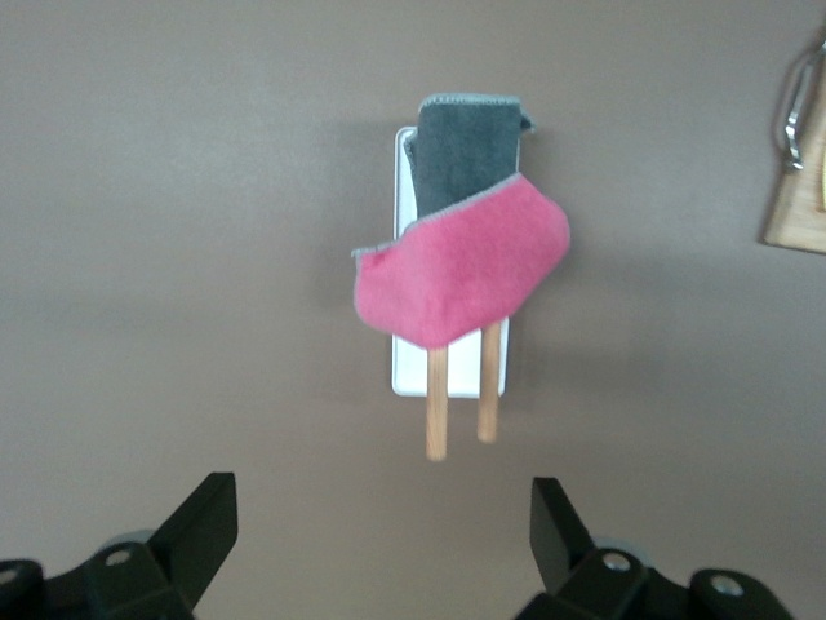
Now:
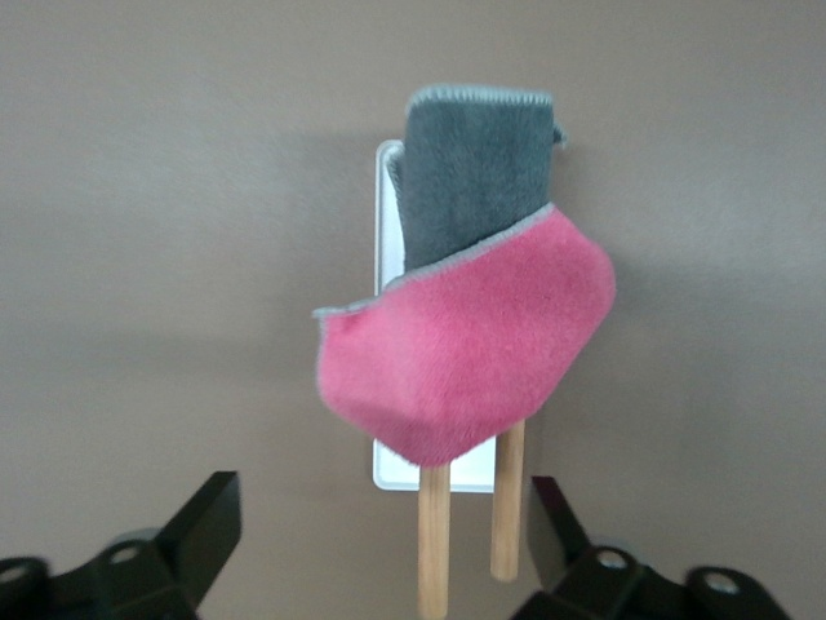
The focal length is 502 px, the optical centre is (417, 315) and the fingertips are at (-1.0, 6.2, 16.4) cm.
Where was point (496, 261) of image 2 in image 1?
[479, 211]
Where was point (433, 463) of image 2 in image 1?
[437, 346]
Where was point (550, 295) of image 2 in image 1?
[517, 236]
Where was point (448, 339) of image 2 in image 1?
[447, 262]
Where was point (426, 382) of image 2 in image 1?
[432, 291]
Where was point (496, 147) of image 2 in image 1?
[479, 134]
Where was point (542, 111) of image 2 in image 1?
[511, 109]
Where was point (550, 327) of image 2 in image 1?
[517, 258]
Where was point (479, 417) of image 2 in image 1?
[467, 315]
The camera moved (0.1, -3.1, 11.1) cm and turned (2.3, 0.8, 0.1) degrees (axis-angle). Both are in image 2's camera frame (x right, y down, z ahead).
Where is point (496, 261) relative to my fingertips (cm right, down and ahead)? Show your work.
Same point in image 1: (479, 211)
Lens distortion: small
With the camera's turn undone = (479, 211) rotated by (-2.3, -0.8, -0.1) degrees = (471, 232)
Disparity in y = 232 - 261 = -29 px
Pixels from centre = 232 - 315 = -83 px
Depth = (focal length * move down - pixels from centre * move ahead) / disparity = (502 * (-3.1) - (-83) * 11.1) / (-29) = (-1556.2 - (-921.3)) / (-29) = -634.9 / (-29) = 21.9 cm
Right of the camera = (x - centre x) * depth / focal length = (496 - 417) * 21.9 / 502 = 3.4 cm
Down from the camera = (y - centre y) * depth / focal length = (261 - 315) * 21.9 / 502 = -2.4 cm
Offset = (right, down, depth) - fingertips = (3.4, -2.4, 21.9) - (-1.0, 6.2, 16.4) = (4.4, -8.6, 5.5) cm
Between the fingers? no
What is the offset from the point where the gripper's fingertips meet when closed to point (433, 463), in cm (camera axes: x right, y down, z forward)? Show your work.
Same point in image 1: (437, 346)
Lens distortion: small
With the camera's turn undone = (437, 346) rotated by (-2.3, -0.8, -0.1) degrees = (430, 366)
Disparity in y = 366 - 463 = -97 px
Pixels from centre = 366 - 315 = 51 px
Depth = (focal length * move down - pixels from centre * move ahead) / disparity = (502 * (-3.1) - 51 * 11.1) / (-97) = (-1556.2 - 566.1) / (-97) = -2122.3 / (-97) = 21.9 cm
Right of the camera = (x - centre x) * depth / focal length = (433 - 417) * 21.9 / 502 = 0.7 cm
Down from the camera = (y - centre y) * depth / focal length = (463 - 315) * 21.9 / 502 = 6.5 cm
Offset = (right, down, depth) - fingertips = (0.7, 6.5, 21.9) - (-1.0, 6.2, 16.4) = (1.7, 0.3, 5.5) cm
Between the fingers? no
